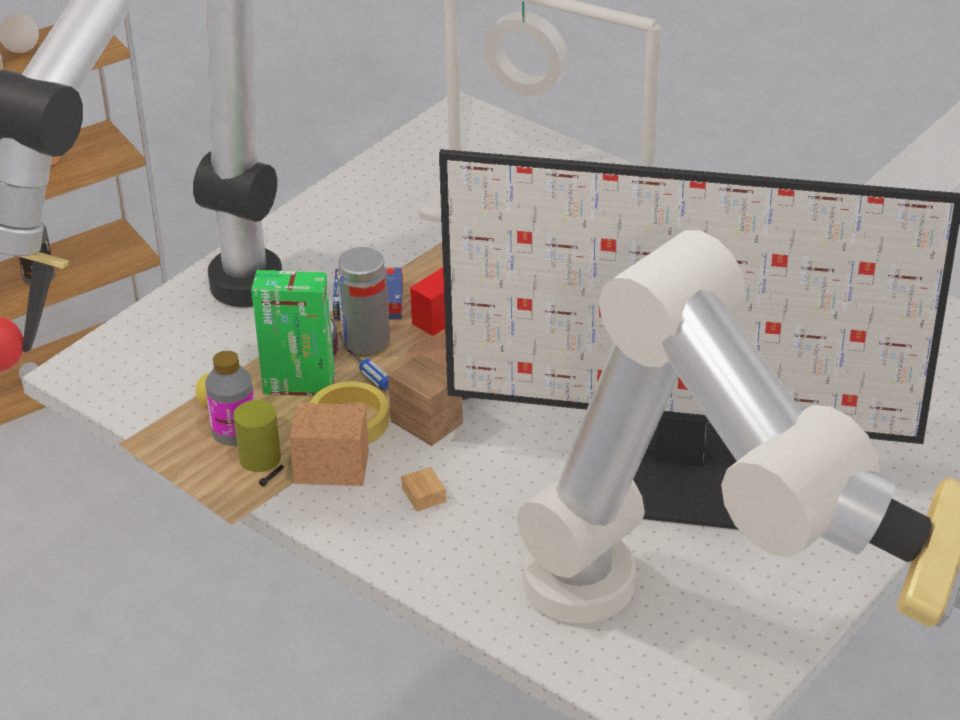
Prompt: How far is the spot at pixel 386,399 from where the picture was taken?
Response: Approx. 2.40 meters

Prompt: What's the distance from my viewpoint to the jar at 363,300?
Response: Approx. 2.44 meters

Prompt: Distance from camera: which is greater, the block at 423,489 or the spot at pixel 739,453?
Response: The block at 423,489

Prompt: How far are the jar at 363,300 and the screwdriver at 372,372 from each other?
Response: Approx. 0.09 meters

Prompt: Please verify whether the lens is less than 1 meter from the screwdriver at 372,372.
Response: Nope

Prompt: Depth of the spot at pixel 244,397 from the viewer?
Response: Approx. 2.34 meters

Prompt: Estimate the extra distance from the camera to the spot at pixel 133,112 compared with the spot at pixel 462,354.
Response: Approx. 2.25 meters

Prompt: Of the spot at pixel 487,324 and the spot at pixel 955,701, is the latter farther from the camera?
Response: Yep

